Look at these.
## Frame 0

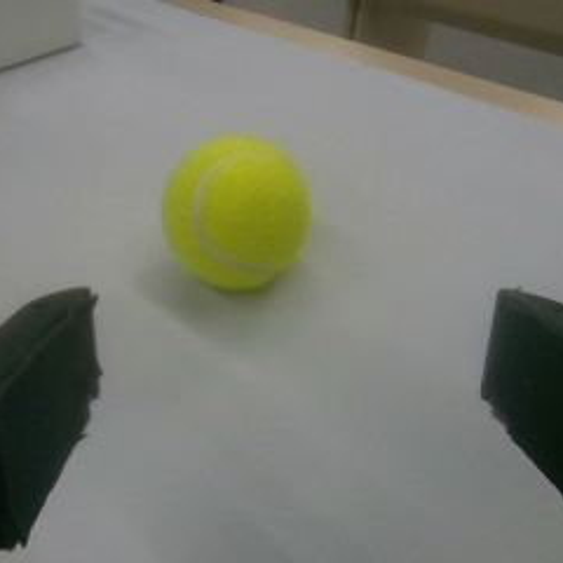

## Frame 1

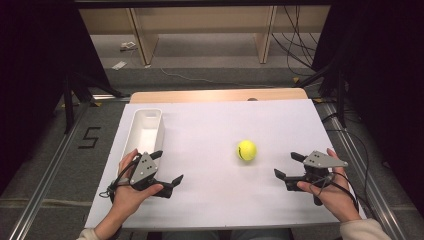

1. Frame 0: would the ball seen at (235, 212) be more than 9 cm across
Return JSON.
{"result": false}
